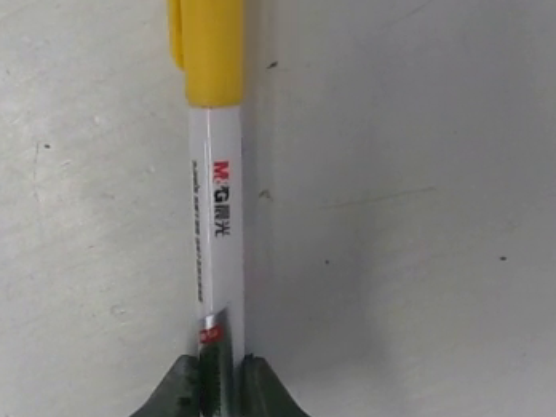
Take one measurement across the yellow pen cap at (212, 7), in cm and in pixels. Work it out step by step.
Real span ≈ 1.4 cm
Endpoints: (168, 7), (242, 7)
Span in pixels = 242 − 168 = 74 px
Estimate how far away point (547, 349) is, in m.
0.143
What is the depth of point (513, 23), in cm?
11.3
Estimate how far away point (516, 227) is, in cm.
13.1
